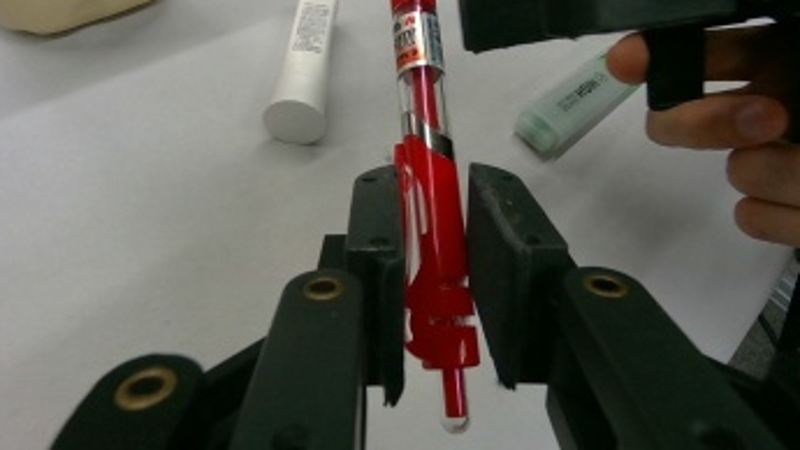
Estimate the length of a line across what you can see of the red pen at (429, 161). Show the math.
Real size ≈ 1.0 cm
Endpoints: (397, 165), (450, 159)
Size in pixels = sqrt((450 - 397)^2 + (165 - 159)^2) = 53 px
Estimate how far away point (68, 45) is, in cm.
23.3
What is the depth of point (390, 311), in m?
0.07
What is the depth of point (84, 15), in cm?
22.9
